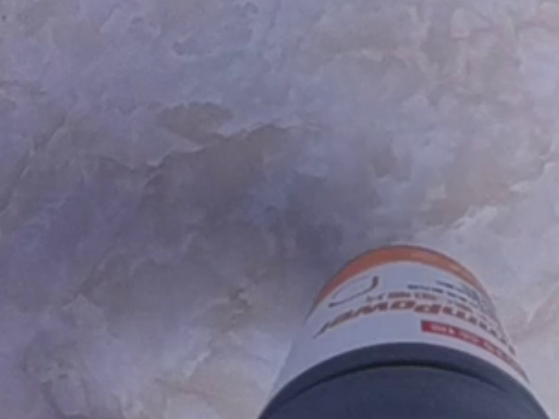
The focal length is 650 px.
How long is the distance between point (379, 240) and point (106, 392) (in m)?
0.115

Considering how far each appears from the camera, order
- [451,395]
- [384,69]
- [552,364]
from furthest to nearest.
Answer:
1. [384,69]
2. [552,364]
3. [451,395]

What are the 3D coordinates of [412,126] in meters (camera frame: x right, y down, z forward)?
(0.048, -0.031, 0.235)

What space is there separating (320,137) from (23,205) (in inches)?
4.76

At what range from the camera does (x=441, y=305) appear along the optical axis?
0.383 ft

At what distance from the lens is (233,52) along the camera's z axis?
24.9 centimetres

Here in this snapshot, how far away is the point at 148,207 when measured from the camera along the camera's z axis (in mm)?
242

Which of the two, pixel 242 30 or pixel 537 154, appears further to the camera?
pixel 242 30

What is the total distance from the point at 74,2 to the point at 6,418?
17.1cm

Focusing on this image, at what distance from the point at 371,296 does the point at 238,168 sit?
12.2 centimetres

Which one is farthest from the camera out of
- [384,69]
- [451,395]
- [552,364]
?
[384,69]

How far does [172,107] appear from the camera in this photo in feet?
0.813

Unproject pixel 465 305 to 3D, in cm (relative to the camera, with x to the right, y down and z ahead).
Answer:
(3.6, 1.9, 12.3)

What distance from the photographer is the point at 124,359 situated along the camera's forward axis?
233 mm

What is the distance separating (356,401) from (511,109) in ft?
0.600

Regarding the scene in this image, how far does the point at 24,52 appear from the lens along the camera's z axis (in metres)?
0.262

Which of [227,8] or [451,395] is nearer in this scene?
[451,395]

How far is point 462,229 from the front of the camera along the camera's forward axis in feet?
0.740

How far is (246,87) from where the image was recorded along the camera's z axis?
24.5 cm

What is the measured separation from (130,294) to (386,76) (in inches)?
4.93

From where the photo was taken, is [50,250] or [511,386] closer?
[511,386]

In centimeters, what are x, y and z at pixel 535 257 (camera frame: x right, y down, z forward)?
(9.1, 1.8, 22.1)

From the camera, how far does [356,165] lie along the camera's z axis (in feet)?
0.770
